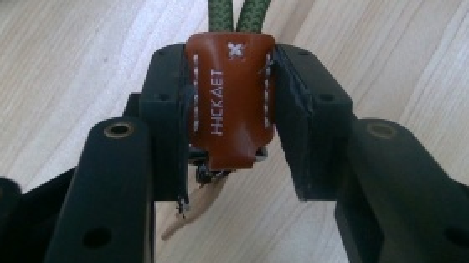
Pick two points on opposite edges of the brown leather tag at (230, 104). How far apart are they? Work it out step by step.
Real size: about 3.5 cm
Endpoints: (230, 32), (230, 168)
Size in the image = 168 - 32 = 136 px
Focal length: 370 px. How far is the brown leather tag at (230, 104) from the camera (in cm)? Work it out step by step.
Depth = focal length * real size / size in the image = 370 * 3.5 / 136 = 9.5 cm
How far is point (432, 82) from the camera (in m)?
0.186
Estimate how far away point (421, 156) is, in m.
0.068
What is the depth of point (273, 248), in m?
0.181
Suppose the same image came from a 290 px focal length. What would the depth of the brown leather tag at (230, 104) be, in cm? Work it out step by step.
Depth = focal length * real size / size in the image = 290 * 3.5 / 136 = 7.5 cm
